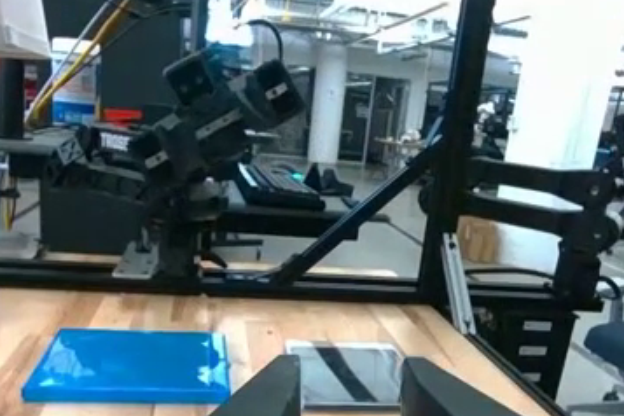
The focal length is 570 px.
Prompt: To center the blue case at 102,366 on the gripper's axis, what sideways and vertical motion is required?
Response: Left 182 mm, down 175 mm.

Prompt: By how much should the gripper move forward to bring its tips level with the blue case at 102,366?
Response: 328 mm.

